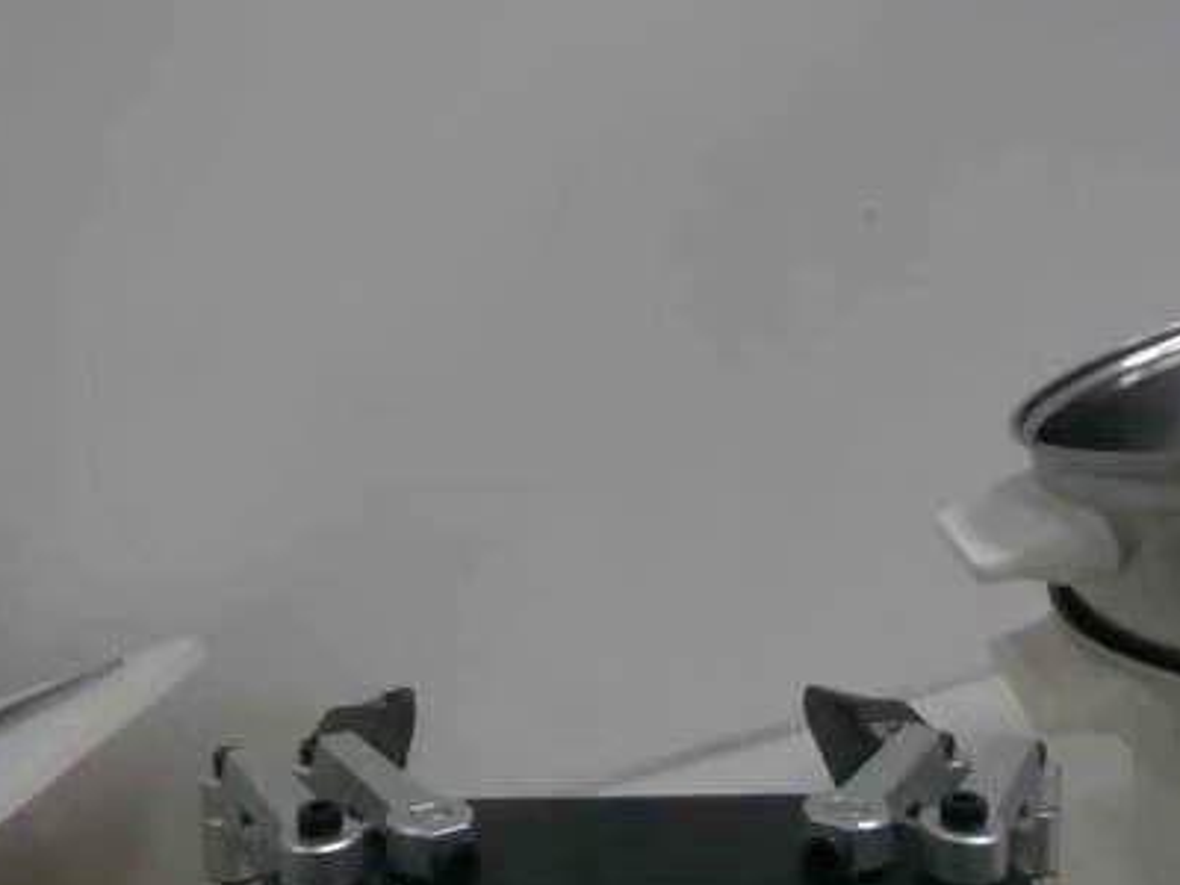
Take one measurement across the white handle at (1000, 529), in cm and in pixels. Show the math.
Physical size ≈ 6.1 cm
Edges: (942, 529), (1110, 529)
Size in pixels = 1110 - 942 = 168 px
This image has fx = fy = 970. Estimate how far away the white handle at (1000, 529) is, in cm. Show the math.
Depth = focal length × physical size / size in pixels = 970 × 6.1 / 168 = 35.2 cm
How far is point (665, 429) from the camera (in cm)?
66.5
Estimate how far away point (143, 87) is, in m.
0.66
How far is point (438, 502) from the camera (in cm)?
68.7
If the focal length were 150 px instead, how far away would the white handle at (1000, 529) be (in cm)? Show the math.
Depth = focal length × physical size / size in pixels = 150 × 6.1 / 168 = 5.4 cm
